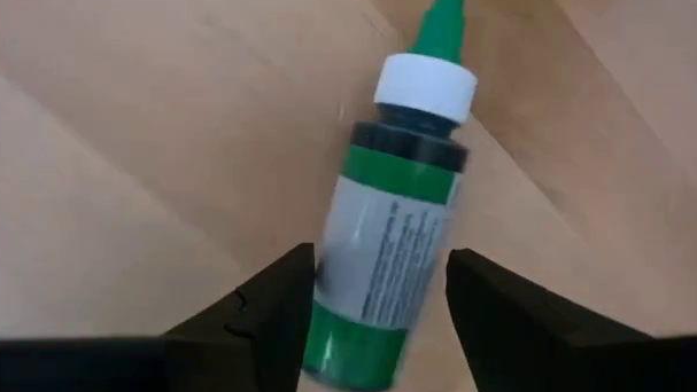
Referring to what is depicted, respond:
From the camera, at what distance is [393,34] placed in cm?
12.4

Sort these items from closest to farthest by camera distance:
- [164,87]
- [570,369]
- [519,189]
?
[570,369]
[164,87]
[519,189]

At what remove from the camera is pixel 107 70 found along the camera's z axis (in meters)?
0.114

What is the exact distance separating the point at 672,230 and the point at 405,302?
0.130 m

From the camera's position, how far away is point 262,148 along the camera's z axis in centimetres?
12.4

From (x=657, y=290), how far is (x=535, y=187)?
0.248ft

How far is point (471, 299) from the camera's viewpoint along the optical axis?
8.7 cm

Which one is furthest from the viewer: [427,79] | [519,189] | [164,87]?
[519,189]

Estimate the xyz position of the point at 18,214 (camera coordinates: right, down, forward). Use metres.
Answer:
(-0.104, 0.006, 0.117)

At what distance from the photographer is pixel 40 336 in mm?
124

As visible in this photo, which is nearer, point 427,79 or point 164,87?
point 427,79

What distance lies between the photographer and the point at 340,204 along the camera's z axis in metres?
0.103

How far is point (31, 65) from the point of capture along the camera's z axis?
0.363 feet

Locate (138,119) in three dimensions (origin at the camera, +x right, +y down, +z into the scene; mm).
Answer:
(-66, -24, 117)

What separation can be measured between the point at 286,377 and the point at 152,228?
0.249ft

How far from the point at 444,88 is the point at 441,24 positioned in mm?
22

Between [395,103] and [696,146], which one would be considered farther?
[696,146]

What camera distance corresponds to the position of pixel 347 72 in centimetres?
12.4

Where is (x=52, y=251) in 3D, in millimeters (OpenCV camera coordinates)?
(-96, 18, 120)

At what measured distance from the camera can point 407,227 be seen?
0.311ft

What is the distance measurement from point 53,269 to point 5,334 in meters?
0.027

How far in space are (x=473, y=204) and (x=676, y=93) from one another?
0.298ft
